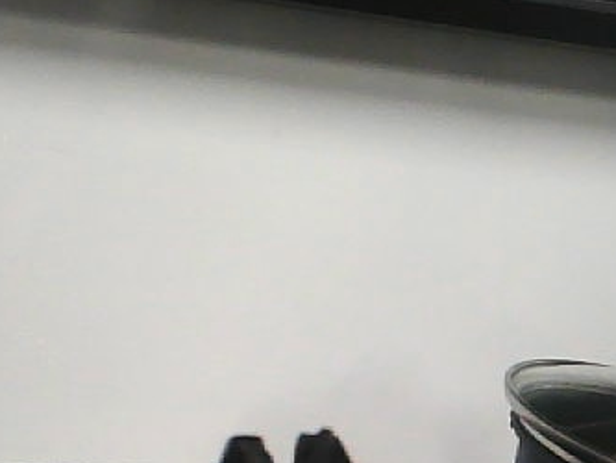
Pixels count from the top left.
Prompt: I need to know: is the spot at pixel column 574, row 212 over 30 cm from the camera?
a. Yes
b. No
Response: a.

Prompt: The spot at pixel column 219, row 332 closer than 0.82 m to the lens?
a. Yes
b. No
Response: a.

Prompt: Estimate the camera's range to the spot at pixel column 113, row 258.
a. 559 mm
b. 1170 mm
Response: a.

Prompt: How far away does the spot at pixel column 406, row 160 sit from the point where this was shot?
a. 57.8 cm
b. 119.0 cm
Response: a.

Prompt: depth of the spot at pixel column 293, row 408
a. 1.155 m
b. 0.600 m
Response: b.

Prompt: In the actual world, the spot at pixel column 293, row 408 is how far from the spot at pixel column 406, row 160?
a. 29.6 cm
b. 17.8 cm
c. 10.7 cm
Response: b.

